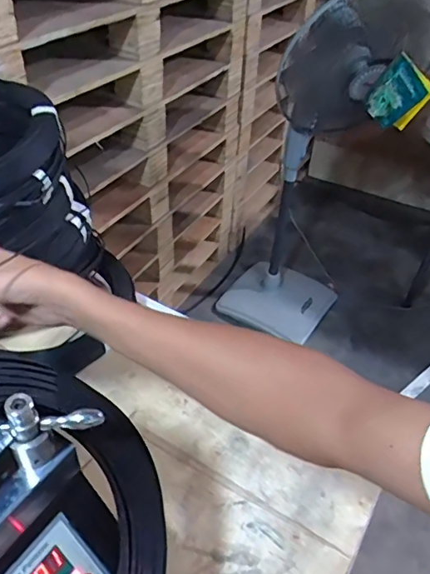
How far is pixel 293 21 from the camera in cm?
200.8

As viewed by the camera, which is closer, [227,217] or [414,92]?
[414,92]

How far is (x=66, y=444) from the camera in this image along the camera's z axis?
0.412 meters

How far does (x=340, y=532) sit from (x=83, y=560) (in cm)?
31.9

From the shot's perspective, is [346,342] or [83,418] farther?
[346,342]

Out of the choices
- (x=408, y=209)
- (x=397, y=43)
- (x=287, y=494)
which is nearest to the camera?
(x=287, y=494)

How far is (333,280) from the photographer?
2113 millimetres

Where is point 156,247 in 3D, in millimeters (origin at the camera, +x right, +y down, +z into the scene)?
(-187, -126, 1623)

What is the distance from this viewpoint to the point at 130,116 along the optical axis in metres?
1.324

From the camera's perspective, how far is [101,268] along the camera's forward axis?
0.914 m

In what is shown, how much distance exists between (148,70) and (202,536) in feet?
3.560

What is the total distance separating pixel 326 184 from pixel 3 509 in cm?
260.3

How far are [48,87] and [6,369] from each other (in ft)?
2.968

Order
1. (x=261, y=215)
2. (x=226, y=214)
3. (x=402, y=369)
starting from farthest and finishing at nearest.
(x=261, y=215) > (x=226, y=214) > (x=402, y=369)

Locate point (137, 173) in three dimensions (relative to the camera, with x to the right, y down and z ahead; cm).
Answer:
(-21.7, -31.7, 141.3)

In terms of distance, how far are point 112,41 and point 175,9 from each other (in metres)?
0.431

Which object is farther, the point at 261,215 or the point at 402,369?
the point at 261,215

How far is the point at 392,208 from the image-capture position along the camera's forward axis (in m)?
2.750

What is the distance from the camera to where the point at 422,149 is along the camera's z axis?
2045 millimetres

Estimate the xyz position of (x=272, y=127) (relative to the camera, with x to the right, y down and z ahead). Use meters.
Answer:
(0.245, -0.683, 2.159)

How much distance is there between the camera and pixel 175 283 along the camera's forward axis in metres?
1.906

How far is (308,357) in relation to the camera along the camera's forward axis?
38.7cm

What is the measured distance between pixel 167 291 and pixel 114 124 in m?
0.658
